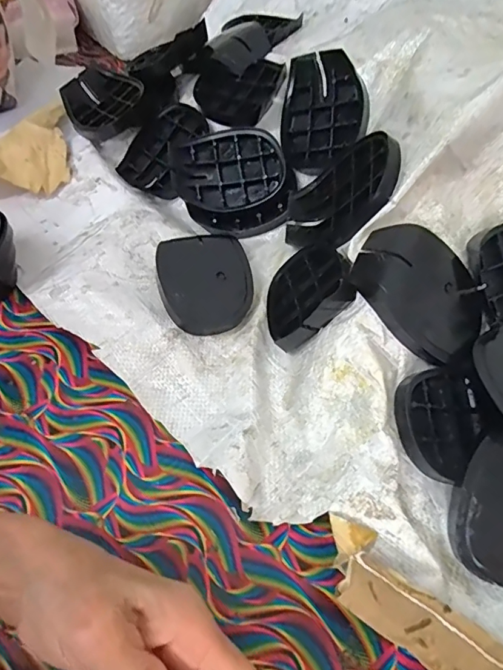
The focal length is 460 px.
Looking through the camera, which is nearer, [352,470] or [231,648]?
[231,648]

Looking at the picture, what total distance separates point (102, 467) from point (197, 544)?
3.68 inches

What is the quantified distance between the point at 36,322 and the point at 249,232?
230 mm

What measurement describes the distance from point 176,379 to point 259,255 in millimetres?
170

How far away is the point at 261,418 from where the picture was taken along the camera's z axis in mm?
375

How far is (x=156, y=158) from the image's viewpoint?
540mm

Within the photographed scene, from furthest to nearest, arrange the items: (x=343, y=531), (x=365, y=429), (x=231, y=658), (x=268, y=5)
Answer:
1. (x=268, y=5)
2. (x=365, y=429)
3. (x=343, y=531)
4. (x=231, y=658)

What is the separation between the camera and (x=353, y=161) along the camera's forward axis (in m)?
0.446

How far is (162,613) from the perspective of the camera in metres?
0.213

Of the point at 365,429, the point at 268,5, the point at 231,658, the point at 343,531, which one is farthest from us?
the point at 268,5

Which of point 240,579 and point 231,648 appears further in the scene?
point 240,579

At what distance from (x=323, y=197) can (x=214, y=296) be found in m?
0.151

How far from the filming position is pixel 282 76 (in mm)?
509

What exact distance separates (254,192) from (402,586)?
0.377m

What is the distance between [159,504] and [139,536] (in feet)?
0.082

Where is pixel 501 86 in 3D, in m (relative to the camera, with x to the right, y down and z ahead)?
(0.200, -0.199, 0.372)

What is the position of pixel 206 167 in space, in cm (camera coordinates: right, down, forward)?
(-4.9, -18.5, 51.2)

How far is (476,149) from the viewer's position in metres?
0.392

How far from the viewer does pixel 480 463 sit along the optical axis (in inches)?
12.66

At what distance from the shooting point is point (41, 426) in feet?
1.229

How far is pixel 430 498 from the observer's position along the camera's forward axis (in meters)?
0.337

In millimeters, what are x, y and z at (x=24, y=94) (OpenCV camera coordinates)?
(-325, -344, 664)
